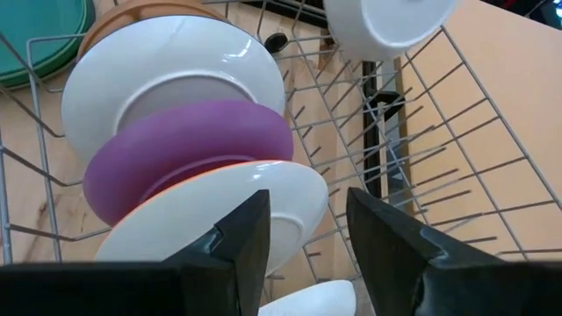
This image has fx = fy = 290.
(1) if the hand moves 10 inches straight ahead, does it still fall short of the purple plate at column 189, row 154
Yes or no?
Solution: no
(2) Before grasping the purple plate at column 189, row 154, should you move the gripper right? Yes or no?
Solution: no
